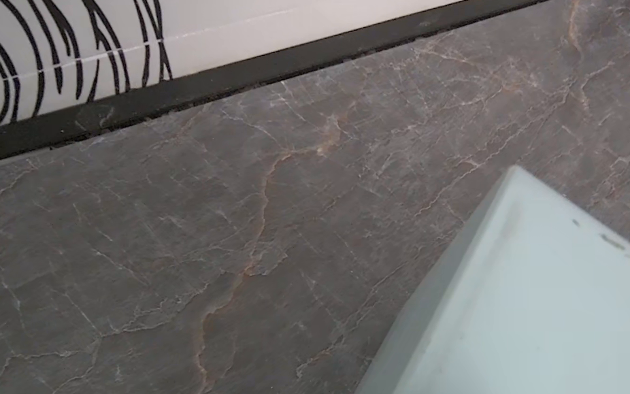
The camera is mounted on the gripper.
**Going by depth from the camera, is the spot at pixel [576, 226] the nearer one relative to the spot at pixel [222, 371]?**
Yes

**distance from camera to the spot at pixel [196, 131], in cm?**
33.5 cm

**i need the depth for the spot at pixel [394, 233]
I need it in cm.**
31.0 cm

